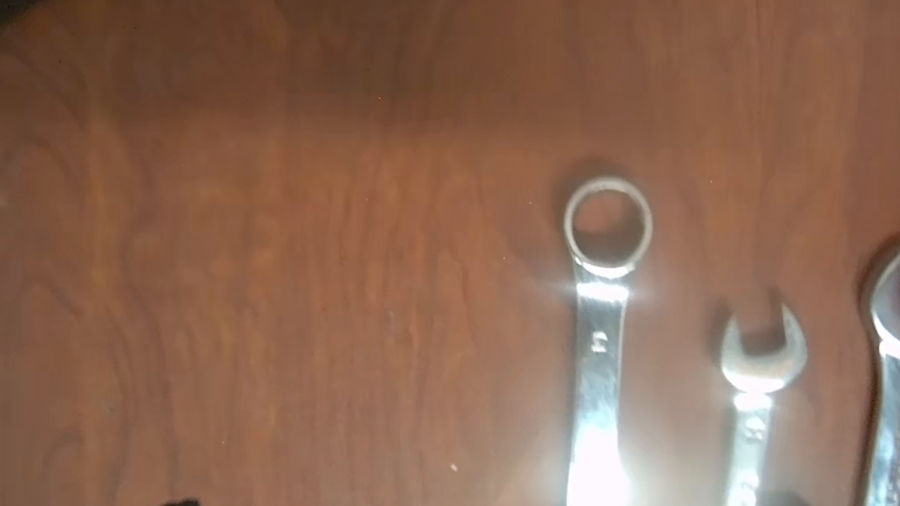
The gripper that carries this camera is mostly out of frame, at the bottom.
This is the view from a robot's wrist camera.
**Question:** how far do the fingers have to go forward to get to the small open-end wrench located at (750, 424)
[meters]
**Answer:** 0.082m

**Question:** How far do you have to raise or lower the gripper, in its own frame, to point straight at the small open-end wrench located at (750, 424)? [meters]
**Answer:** down by 0.076m

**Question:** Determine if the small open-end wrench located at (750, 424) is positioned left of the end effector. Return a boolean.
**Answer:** false

